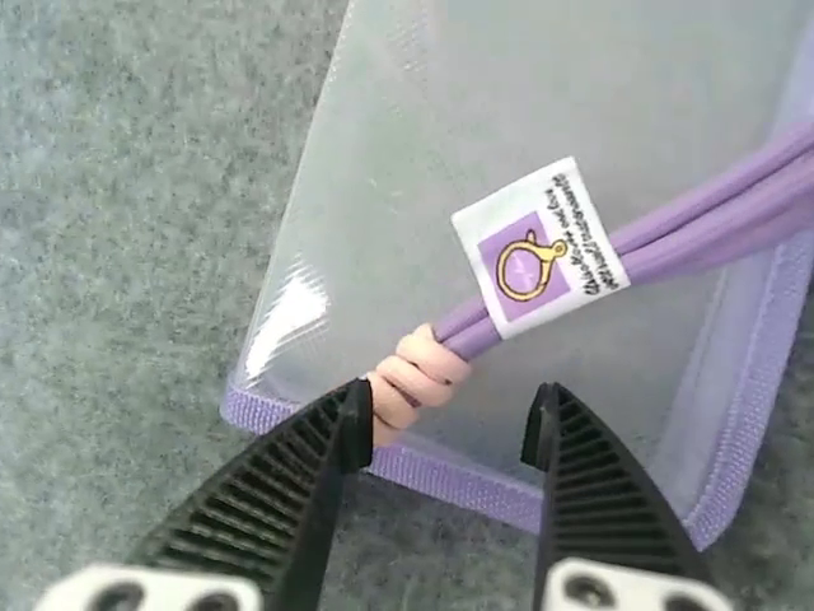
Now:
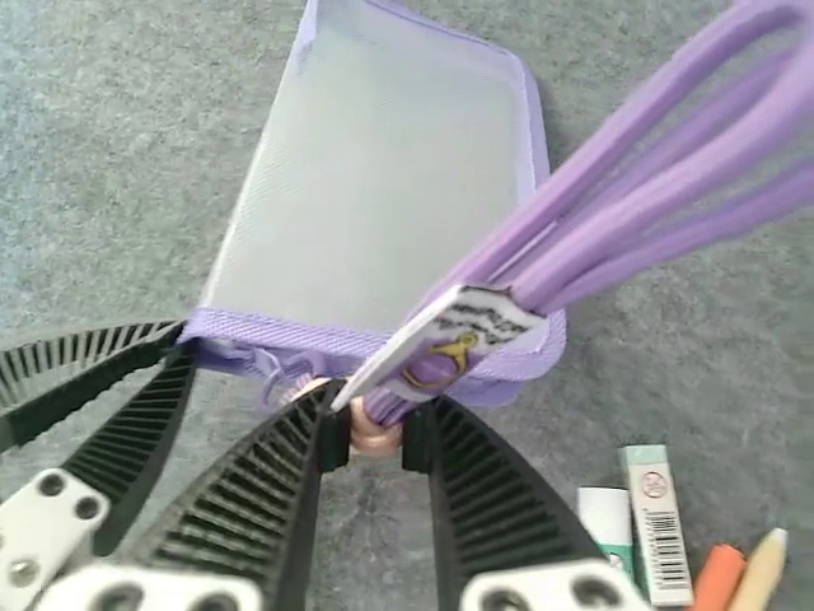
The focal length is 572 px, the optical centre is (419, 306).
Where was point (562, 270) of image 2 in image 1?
moved
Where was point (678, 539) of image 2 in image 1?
out of view
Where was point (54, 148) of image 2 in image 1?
out of view
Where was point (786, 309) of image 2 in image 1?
out of view
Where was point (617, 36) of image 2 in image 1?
out of view
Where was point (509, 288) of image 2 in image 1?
moved
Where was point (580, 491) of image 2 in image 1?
out of view
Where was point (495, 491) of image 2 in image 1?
on the gripper
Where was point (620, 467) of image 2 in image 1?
out of view
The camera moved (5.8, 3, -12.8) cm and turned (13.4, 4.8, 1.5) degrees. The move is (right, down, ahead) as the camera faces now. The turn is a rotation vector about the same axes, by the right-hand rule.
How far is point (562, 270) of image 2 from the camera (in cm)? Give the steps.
In image 1: it moved, so can't triangulate
Depth by eye ≈ 8.1 cm
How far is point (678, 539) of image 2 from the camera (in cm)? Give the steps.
In image 1: out of view, so can't triangulate
Depth by eye ≈ 22.2 cm
